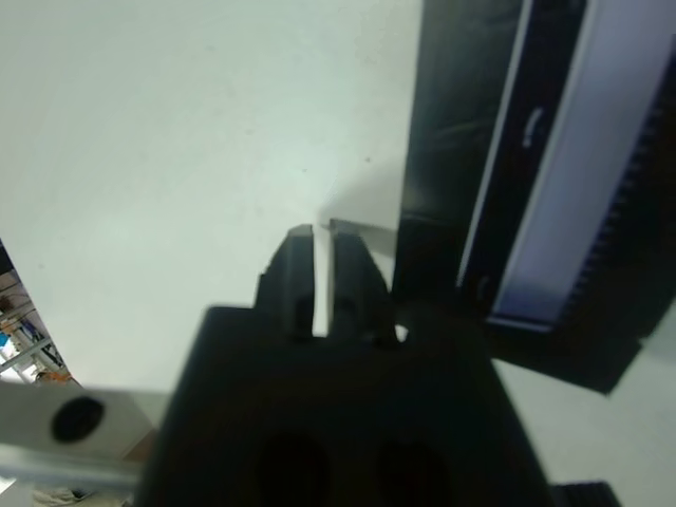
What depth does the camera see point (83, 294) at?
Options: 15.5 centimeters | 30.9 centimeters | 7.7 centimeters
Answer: 30.9 centimeters
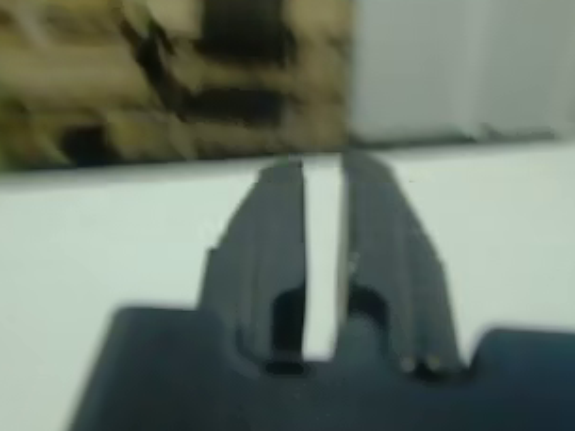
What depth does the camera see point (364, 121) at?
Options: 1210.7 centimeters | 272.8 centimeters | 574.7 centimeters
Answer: 272.8 centimeters
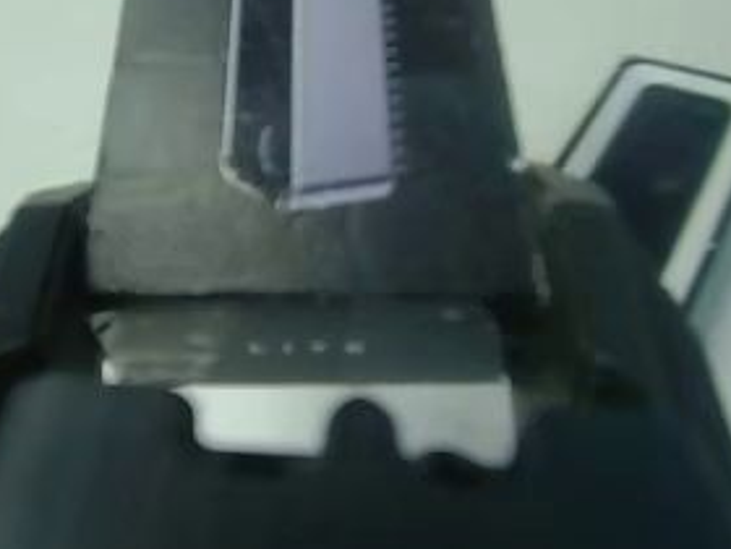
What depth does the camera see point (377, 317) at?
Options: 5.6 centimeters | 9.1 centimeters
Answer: 9.1 centimeters
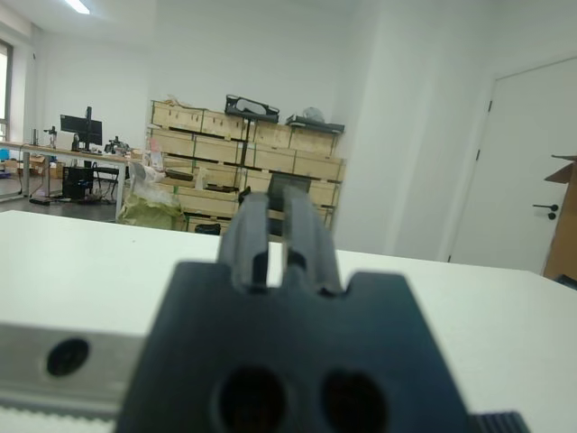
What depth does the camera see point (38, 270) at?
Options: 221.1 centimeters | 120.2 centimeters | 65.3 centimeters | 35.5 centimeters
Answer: 35.5 centimeters
